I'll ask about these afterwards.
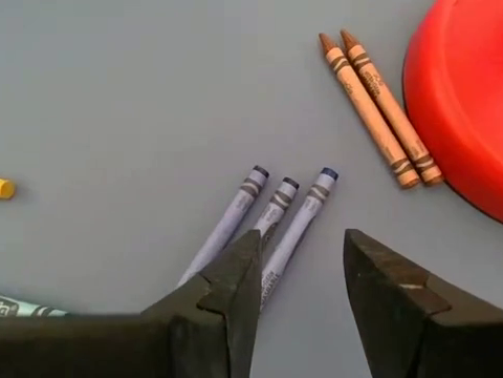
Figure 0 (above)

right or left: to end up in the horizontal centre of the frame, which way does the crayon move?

left

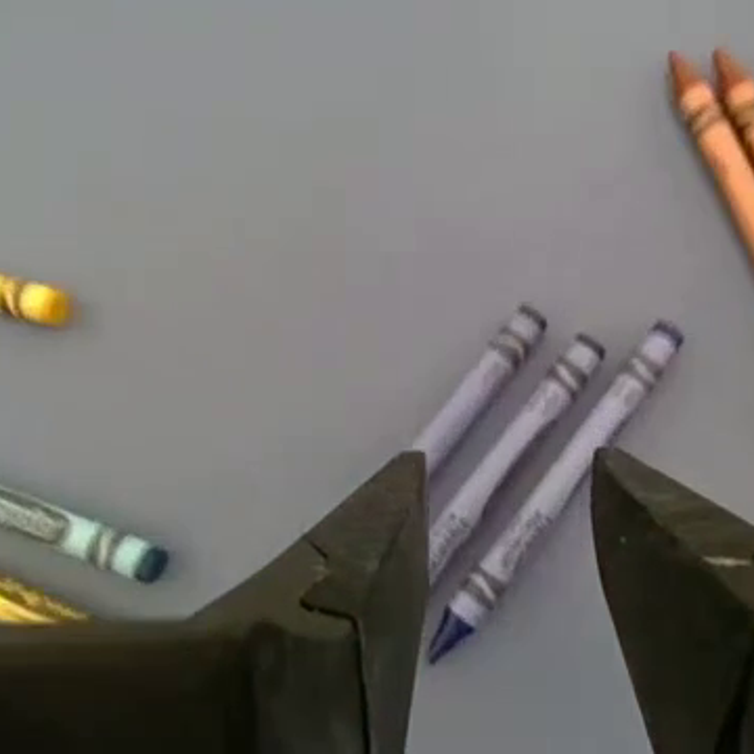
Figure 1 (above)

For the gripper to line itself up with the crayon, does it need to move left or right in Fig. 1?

left

